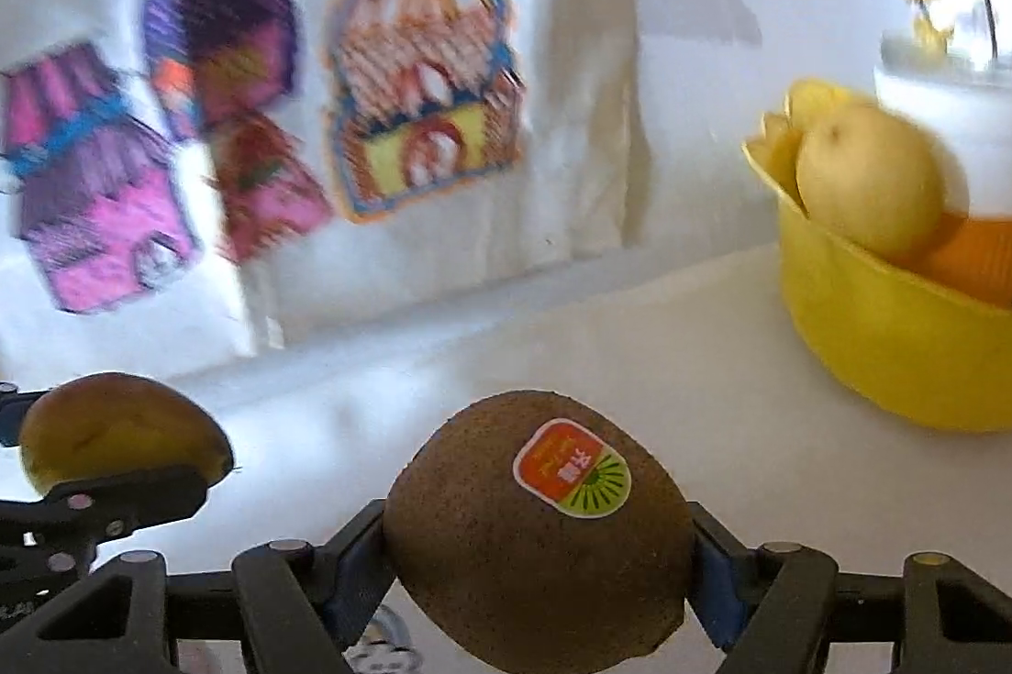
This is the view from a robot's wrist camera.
Which side of the kiwi near x=537, y=535 is the pear near x=867, y=179 on in the image, left or right?

right

The bowl near x=951, y=354: which way does the kiwi near x=537, y=535 have to move to get there, right or left?

right

Does the bowl near x=951, y=354 need to move down or up in the image so that it reaches the pear near x=867, y=179?

up

The bowl near x=951, y=354 is where the kiwi near x=537, y=535 needs to go. Does it have to move closer to the camera or farther from the camera?

farther

